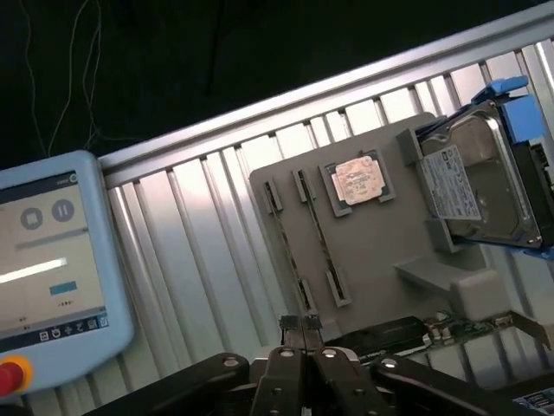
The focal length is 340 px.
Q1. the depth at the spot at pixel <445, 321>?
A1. 30.8 centimeters

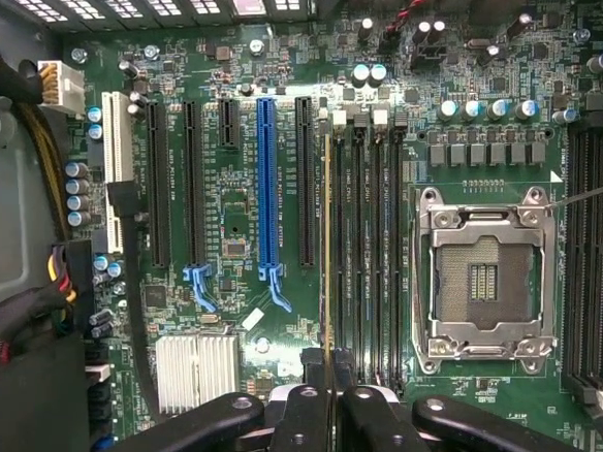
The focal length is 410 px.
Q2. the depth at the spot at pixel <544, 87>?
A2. 21.4 centimeters

